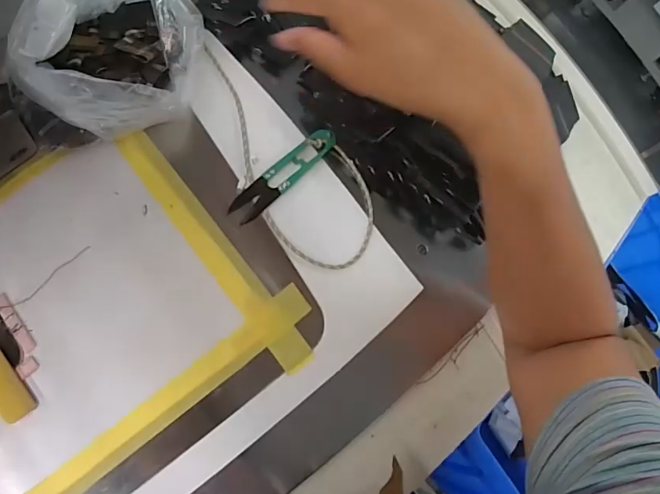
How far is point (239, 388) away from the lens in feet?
1.025

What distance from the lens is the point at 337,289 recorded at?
1.161 feet

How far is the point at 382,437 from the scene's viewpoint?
0.344 metres

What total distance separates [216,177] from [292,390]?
0.543 feet

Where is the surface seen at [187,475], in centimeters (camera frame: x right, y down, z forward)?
(-9.3, 14.9, 28.2)

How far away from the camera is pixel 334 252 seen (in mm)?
361

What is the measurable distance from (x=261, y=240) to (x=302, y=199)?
0.154 ft

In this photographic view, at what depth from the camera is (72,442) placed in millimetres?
264

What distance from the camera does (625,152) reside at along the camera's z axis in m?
0.557

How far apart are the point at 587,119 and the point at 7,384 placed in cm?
66.6

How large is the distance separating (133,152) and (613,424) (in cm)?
36.6

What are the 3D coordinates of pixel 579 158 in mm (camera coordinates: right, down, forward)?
(296, -113, 512)

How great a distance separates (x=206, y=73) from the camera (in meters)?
0.374

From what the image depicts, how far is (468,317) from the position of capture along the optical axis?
1.295ft

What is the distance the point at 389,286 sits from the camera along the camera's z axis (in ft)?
1.208

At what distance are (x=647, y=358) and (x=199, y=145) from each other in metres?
0.635

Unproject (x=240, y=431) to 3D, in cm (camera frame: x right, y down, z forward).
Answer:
(-6.0, 12.3, 30.3)

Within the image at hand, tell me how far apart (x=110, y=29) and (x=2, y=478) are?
36.1 cm
